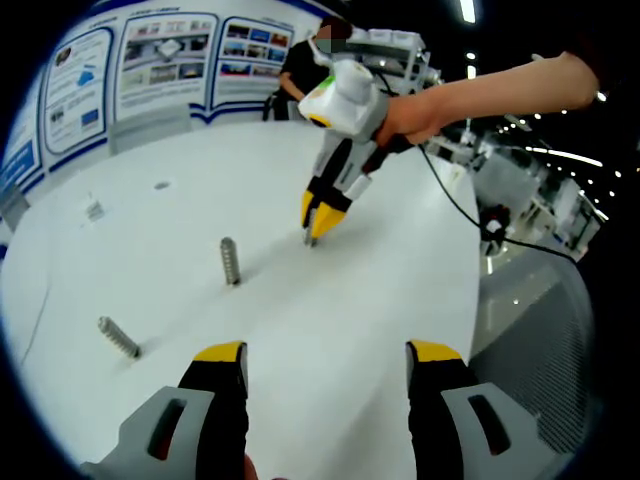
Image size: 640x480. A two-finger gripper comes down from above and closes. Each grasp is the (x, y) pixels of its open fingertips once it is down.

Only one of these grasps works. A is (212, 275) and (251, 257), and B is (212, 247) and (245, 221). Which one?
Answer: A

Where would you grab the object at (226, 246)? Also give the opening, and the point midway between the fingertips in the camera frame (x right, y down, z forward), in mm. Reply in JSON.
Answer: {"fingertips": [[218, 271], [241, 257]], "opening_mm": 30, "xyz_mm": [-94, 19, 200]}

